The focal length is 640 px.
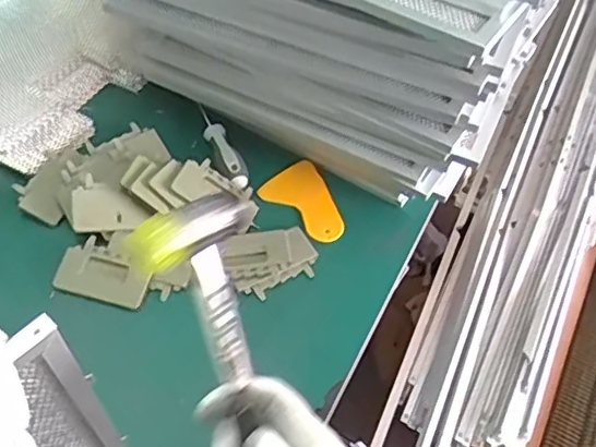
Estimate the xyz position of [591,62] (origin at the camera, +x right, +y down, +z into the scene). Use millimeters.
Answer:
(578, -318, 1255)

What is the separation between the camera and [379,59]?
50.8 cm

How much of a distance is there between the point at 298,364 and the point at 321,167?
21.6cm

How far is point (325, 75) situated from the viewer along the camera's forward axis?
548 mm

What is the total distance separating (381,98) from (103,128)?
0.333m

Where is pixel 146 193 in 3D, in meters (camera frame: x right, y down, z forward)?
(-0.144, -0.029, 0.606)

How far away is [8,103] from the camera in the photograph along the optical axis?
2.241ft

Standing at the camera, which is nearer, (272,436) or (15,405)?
(15,405)

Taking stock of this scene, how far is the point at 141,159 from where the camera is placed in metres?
0.631

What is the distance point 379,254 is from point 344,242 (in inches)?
1.50

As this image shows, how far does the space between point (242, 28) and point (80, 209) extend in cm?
22.9

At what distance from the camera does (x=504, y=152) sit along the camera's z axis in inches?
38.99

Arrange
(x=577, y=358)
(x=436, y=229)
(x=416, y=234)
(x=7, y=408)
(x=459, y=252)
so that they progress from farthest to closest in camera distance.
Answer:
(x=436, y=229)
(x=577, y=358)
(x=459, y=252)
(x=416, y=234)
(x=7, y=408)

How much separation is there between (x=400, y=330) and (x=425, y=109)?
0.711 m

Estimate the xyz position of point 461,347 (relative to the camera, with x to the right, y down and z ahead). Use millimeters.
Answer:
(200, 152, 779)

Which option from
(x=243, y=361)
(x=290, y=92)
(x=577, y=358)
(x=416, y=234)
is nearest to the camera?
(x=243, y=361)

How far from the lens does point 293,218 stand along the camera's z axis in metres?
0.647

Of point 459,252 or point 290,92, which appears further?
point 459,252

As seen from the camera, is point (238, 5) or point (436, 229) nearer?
point (238, 5)

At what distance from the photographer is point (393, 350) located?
116.1 cm

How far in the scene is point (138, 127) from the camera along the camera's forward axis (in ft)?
2.240

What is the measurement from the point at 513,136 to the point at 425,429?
1.597 ft

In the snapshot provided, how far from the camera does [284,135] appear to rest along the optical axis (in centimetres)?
67.3
